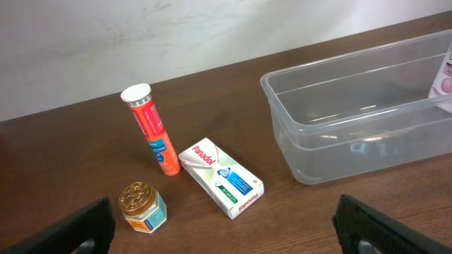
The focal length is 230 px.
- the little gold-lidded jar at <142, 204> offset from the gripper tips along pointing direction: 11 cm.
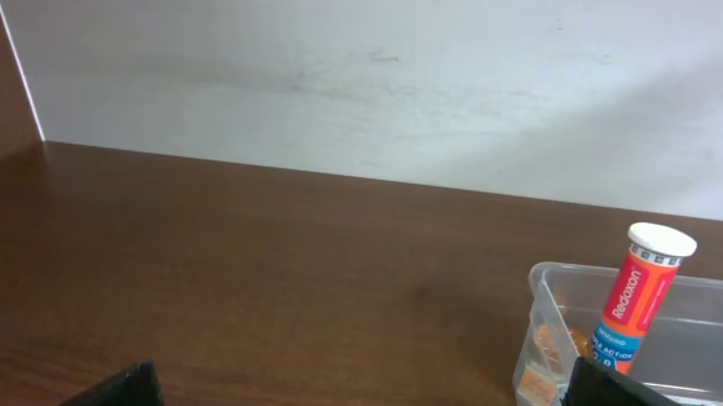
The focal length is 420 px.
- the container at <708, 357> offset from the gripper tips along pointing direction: 17 cm.
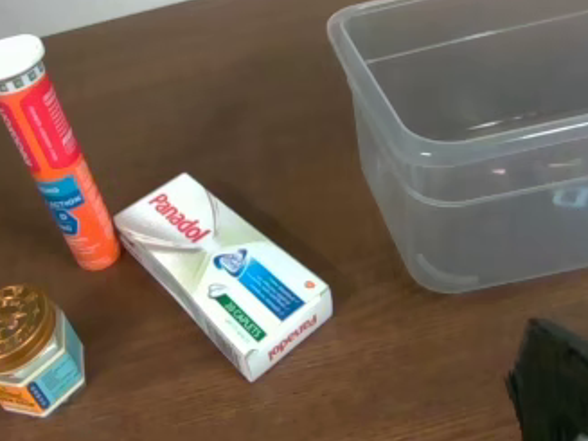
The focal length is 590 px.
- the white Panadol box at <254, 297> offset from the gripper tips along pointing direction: 14 cm.
